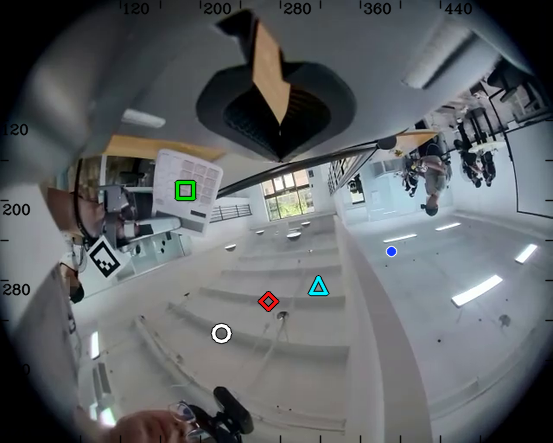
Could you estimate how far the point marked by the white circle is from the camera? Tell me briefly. Around 8.4 feet.
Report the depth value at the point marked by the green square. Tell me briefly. Around 0.6 feet.
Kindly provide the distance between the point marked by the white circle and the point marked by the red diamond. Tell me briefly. Close to 5.5 feet.
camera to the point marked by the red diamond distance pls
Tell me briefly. Maybe 12.4 feet.
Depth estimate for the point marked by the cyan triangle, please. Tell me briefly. Roughly 13.2 feet.
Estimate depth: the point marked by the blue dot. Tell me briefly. It's roughly 13.0 feet from the lens.
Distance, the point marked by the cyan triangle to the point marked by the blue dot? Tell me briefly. That's roughly 10.3 feet.
